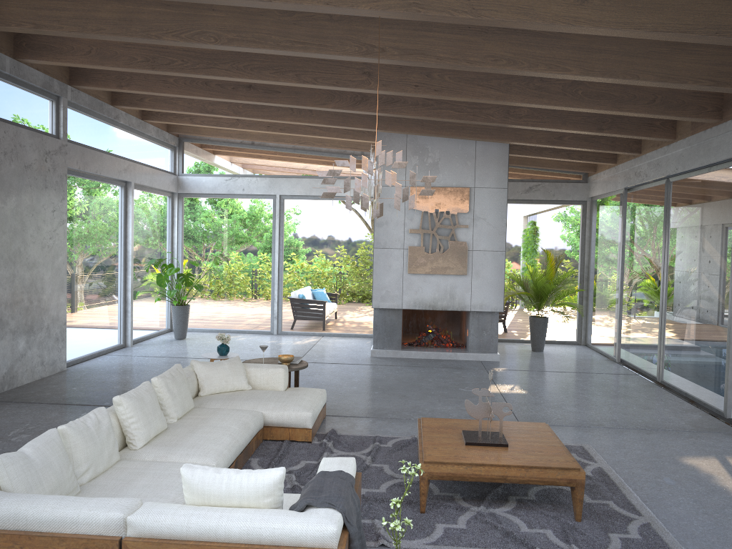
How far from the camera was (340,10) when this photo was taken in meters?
4.60

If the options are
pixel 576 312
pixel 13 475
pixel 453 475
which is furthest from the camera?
pixel 576 312

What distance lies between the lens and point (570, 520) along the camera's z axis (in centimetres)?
406

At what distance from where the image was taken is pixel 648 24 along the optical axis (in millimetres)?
4402

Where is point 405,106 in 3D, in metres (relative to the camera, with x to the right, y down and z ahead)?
(0.50, -2.12, 8.02)

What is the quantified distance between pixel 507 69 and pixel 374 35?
1.22 meters

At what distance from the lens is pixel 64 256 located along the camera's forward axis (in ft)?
27.2

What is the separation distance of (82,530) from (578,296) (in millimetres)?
10424

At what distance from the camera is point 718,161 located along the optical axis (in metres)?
6.85

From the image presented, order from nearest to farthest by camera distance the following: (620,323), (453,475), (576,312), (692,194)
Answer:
1. (453,475)
2. (692,194)
3. (620,323)
4. (576,312)

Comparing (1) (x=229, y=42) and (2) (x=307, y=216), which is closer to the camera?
(1) (x=229, y=42)

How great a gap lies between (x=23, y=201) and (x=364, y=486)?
5.44 meters

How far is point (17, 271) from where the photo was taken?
24.0 ft

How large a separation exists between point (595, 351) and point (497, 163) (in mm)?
3943

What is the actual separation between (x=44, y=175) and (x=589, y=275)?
356 inches

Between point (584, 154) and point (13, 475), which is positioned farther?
point (584, 154)

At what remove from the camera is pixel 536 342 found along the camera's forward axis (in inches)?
427

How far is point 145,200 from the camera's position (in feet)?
36.3

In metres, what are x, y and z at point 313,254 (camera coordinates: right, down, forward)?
(-1.01, -0.39, 12.16)

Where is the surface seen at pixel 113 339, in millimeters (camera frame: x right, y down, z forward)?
(-3988, 1032, 10005)

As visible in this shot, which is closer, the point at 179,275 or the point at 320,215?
the point at 179,275

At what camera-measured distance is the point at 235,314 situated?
12312 mm

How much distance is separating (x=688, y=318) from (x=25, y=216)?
8005 millimetres
